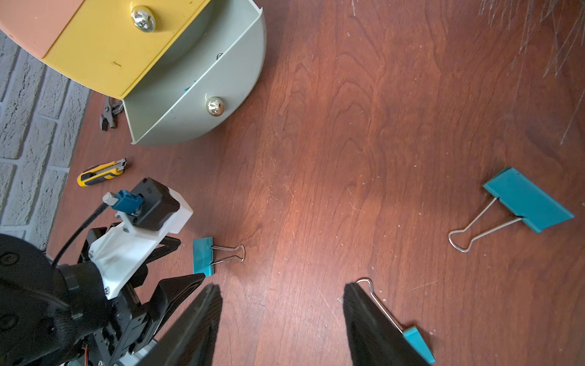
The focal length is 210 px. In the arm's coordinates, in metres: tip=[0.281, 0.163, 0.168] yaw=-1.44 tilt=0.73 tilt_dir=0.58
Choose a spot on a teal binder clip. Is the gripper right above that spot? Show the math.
Teal binder clip: at (525, 195)
Spot straight below the gripper: (334, 252)
Error right in the picture ≈ 0.169 m
Error up in the picture ≈ 0.055 m
Picture right, in the arm's axes = (cos(yaw), sin(yaw)) = (cos(-1.44), sin(-1.44)) = (0.130, -0.991)
Picture up, in the arm's axes = (-sin(yaw), cos(yaw)) = (0.991, 0.130)
Move = error right × picture right + error up × picture up = 0.169 × (0.130, -0.991) + 0.055 × (0.991, 0.130) = (0.076, -0.160) m
New position = tip + move = (0.281, 0.163) + (0.076, -0.160) = (0.357, 0.003) m
Distance to move = √(0.076² + (-0.160)²) = 0.177 m
Lined up (within 0.02 m)? 0.177 ≥ 0.02, so no
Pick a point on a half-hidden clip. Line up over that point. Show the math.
Half-hidden clip: at (409, 333)
Spot straight below the gripper: (334, 252)
Error right in the picture ≈ 0.070 m
Error up in the picture ≈ -0.066 m
Picture right, in the arm's axes = (cos(yaw), sin(yaw)) = (cos(-1.44), sin(-1.44)) = (0.130, -0.991)
Picture up, in the arm's axes = (-sin(yaw), cos(yaw)) = (0.991, 0.130)
Move = error right × picture right + error up × picture up = 0.070 × (0.130, -0.991) + (-0.066) × (0.991, 0.130) = (-0.056, -0.078) m
New position = tip + move = (0.281, 0.163) + (-0.056, -0.078) = (0.225, 0.085) m
Distance to move = √((-0.056)² + (-0.078)²) = 0.096 m
Lined up to begin with (within 0.02 m)? 0.096 ≥ 0.02, so no
